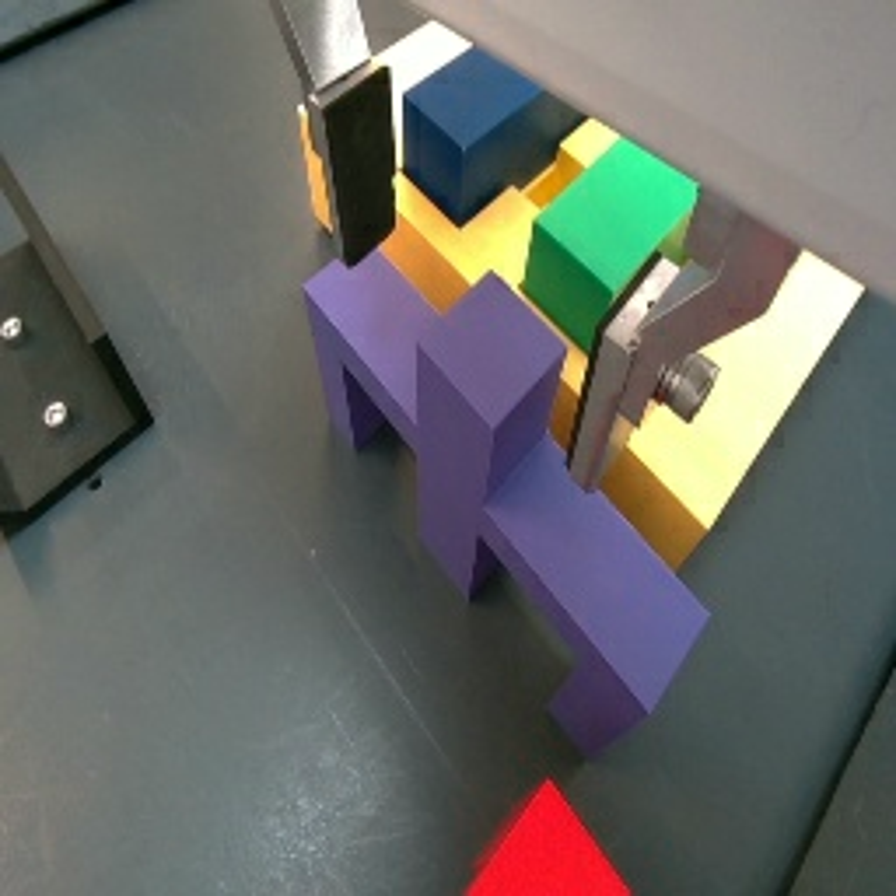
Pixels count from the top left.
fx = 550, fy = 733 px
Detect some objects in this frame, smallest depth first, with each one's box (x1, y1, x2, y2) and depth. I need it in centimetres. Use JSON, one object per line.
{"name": "red block", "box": [469, 780, 630, 896], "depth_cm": 13.0}
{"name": "purple block", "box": [416, 273, 564, 595], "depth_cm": 14.5}
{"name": "purple block", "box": [483, 438, 707, 756], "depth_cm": 15.4}
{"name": "yellow block", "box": [606, 252, 861, 567], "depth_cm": 18.7}
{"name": "purple block", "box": [304, 252, 438, 448], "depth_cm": 19.4}
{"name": "green block", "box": [522, 140, 696, 350], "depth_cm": 19.5}
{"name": "blue block", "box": [402, 49, 584, 224], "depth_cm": 21.5}
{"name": "yellow block", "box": [382, 175, 588, 441], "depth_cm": 22.8}
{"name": "black metal bracket", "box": [0, 154, 150, 536], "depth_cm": 25.1}
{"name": "yellow block", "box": [525, 119, 620, 206], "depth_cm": 25.7}

